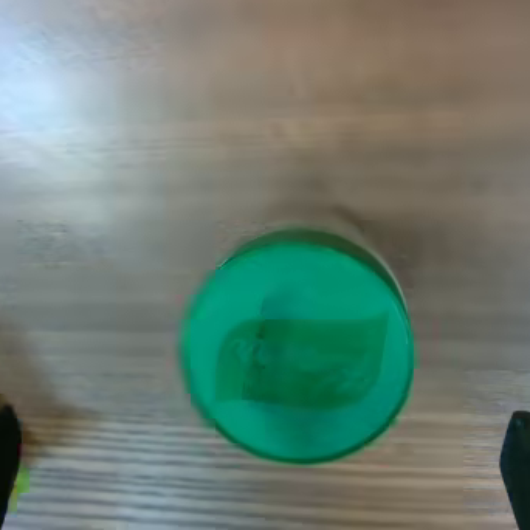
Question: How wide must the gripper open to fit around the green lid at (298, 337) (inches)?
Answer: 2.5

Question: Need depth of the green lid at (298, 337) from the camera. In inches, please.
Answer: 5.3

